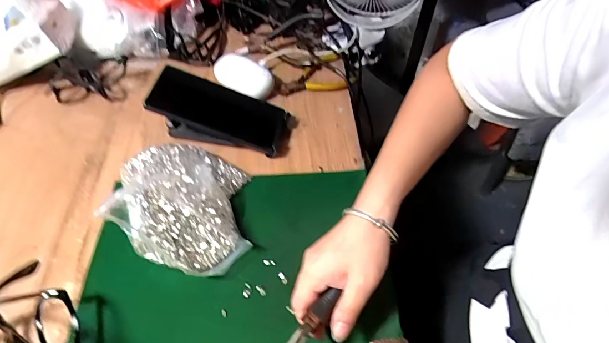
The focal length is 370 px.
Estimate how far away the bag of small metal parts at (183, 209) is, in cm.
41.8
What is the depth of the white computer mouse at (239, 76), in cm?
55.1
